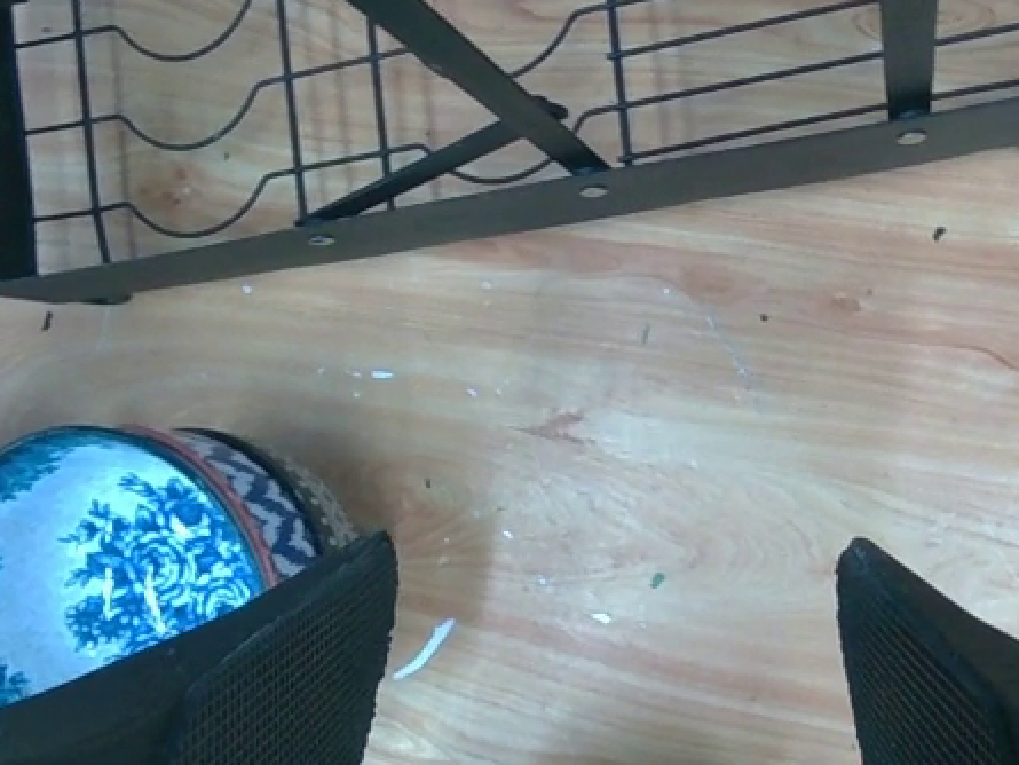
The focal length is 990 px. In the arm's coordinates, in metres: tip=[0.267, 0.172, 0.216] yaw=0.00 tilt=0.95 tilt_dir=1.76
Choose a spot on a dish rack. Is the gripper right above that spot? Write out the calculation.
Dish rack: pixel (314, 72)
Where the gripper would land: (784, 514)
Gap right in the image ≈ -0.182 m
Gap up in the image ≈ 0.171 m
Image right, in the arm's axes = (cos(yaw), sin(yaw)) = (cos(0.00), sin(0.00)) = (1.000, 0.000)
Image up, in the arm's axes = (-sin(yaw), cos(yaw)) = (0.000, 1.000)
Move = gap right * image right + gap up * image up = -0.182 * (1.000, 0.000) + 0.171 * (0.000, 1.000) = (-0.182, 0.171) m
Target = tip + move = (0.267, 0.172) + (-0.182, 0.171) = (0.085, 0.343) m
Distance to move = sqrt((-0.182)^2 + 0.171^2) = 0.250 m
Lined up (within 0.02 m)? 0.250 >= 0.02, so no
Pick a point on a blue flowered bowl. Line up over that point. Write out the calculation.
Blue flowered bowl: pixel (92, 560)
Where the gripper would land: (784, 514)
Gap right in the image ≈ -0.231 m
Gap up in the image ≈ -0.017 m
Image right, in the arm's axes = (cos(yaw), sin(yaw)) = (cos(0.00), sin(0.00)) = (1.000, 0.000)
Image up, in the arm's axes = (-sin(yaw), cos(yaw)) = (0.000, 1.000)
Move = gap right * image right + gap up * image up = -0.231 * (1.000, 0.000) + (-0.017) * (0.000, 1.000) = (-0.231, -0.017) m
Target = tip + move = (0.267, 0.172) + (-0.231, -0.017) = (0.036, 0.155) m
Distance to move = sqrt((-0.231)^2 + (-0.017)^2) = 0.232 m
Lined up already (within 0.02 m)? 0.232 >= 0.02, so no
